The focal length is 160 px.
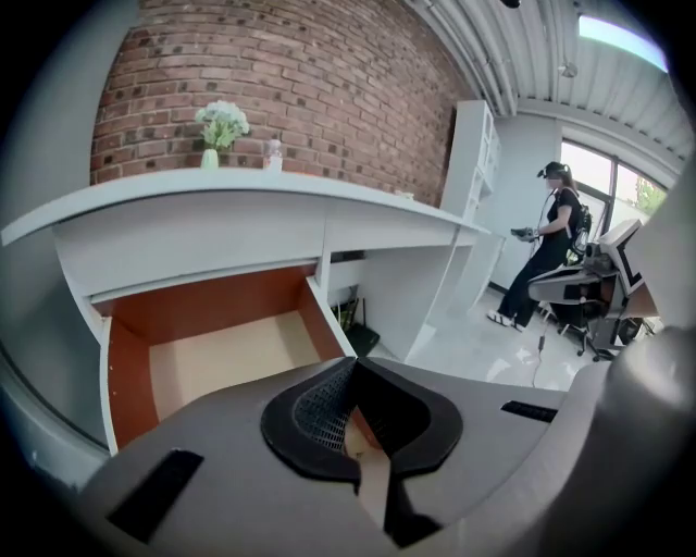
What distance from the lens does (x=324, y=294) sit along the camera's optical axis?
0.751ft

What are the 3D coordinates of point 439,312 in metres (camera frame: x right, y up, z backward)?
(0.516, -0.211, -0.914)

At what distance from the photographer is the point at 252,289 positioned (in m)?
0.193

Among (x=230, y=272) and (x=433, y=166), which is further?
(x=433, y=166)

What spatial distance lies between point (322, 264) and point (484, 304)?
2.082m

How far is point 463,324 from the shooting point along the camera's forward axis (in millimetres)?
1202

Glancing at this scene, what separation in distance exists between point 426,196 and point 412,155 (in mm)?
399

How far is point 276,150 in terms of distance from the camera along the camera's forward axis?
0.458 meters

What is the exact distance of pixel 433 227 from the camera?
1.248ft

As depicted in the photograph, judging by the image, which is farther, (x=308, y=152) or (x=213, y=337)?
(x=308, y=152)

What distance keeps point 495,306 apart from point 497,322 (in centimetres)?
38.8

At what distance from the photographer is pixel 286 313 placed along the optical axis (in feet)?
0.910

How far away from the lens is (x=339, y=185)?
12.5 cm

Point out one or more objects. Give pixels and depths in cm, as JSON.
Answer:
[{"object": "drawer", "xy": [216, 349], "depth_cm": 19.4}]

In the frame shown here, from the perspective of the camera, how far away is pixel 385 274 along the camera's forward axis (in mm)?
803

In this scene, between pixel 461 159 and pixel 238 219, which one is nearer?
pixel 238 219

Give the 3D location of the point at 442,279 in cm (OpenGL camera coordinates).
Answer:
(33.6, -0.5, -58.5)

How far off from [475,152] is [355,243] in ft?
5.081
